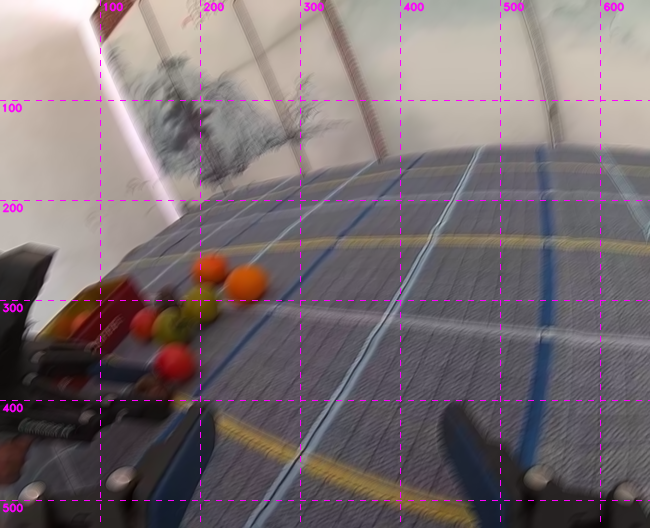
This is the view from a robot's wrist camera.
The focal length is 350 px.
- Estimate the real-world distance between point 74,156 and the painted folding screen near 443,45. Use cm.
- Roughly 186.0 centimetres in a straight line.
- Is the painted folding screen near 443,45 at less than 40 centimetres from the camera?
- no
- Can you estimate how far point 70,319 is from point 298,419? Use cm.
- Roughly 47.0 centimetres in a straight line.
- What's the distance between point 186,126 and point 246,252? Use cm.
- 144.7 centimetres or so.
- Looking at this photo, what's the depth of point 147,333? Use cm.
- The camera is 31.9 centimetres from point 147,333.
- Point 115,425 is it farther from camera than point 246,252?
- no
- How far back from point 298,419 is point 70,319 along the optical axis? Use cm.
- 25.9 centimetres behind.
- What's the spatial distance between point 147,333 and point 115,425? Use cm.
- It's about 11.4 centimetres.
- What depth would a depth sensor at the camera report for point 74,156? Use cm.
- Roughly 150.1 centimetres.
